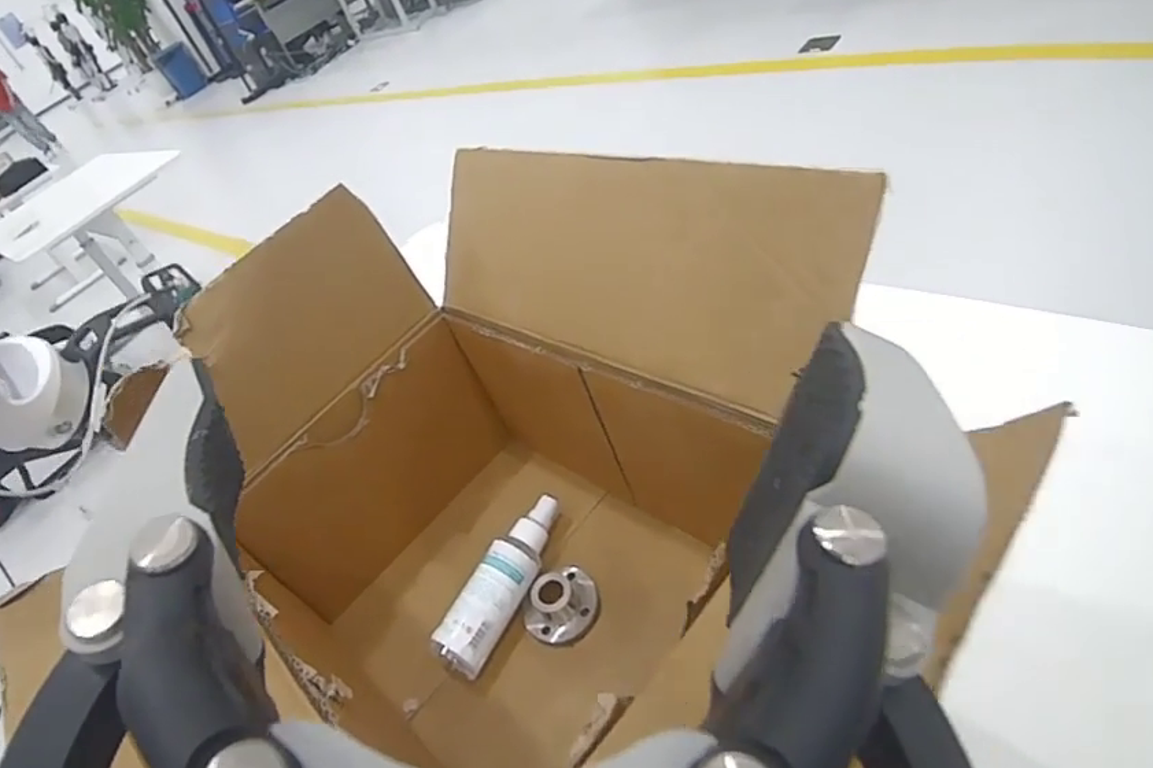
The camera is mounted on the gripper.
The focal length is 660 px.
the round metal flange at pixel (565, 597), width
Answer:
2.0 inches
Check which of the cardboard box at pixel (625, 325) and the spray bottle is farther from the camera.
Answer:
The spray bottle
